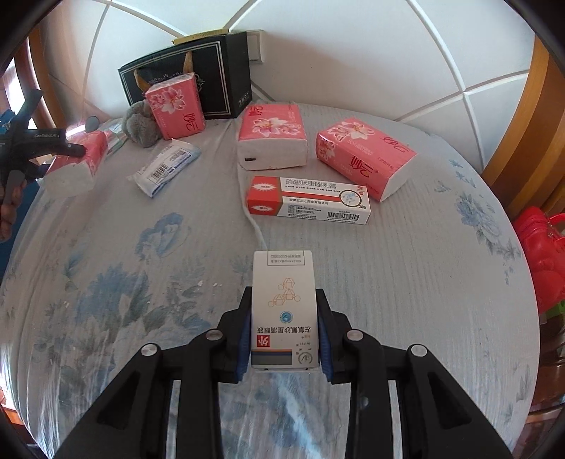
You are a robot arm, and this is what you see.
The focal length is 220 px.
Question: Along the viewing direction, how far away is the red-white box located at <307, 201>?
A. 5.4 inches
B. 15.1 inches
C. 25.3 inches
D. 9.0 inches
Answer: D

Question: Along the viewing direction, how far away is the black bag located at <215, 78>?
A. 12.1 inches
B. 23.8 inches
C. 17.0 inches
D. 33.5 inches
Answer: A

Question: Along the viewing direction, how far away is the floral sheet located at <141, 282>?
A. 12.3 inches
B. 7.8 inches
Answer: B

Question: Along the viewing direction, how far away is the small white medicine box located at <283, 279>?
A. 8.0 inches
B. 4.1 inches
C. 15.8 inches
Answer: B

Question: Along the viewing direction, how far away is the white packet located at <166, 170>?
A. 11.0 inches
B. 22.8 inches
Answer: A

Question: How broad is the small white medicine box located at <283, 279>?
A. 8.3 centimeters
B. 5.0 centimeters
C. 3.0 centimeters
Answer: C

